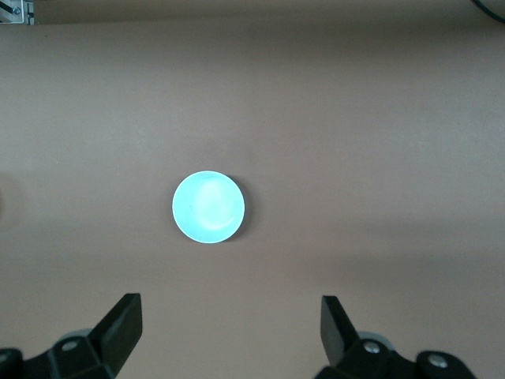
Prompt: Tell me how wide the blue bowl is. [inches] Digits only.
Response: 4.8

